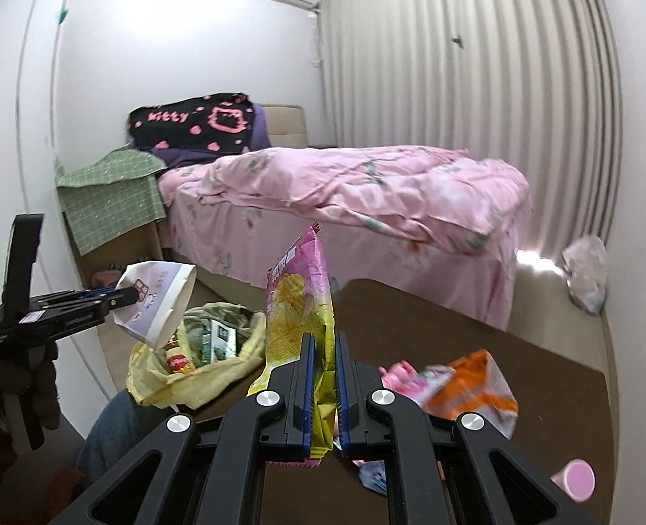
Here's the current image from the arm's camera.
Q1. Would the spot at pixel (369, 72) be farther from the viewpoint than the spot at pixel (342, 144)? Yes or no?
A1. No

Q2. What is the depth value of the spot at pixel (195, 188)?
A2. Approx. 1.33 m

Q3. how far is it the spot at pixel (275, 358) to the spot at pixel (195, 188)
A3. Approx. 1.40 m

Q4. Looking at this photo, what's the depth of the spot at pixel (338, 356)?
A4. Approx. 0.10 m

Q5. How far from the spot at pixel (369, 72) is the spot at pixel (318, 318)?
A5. Approx. 2.77 m

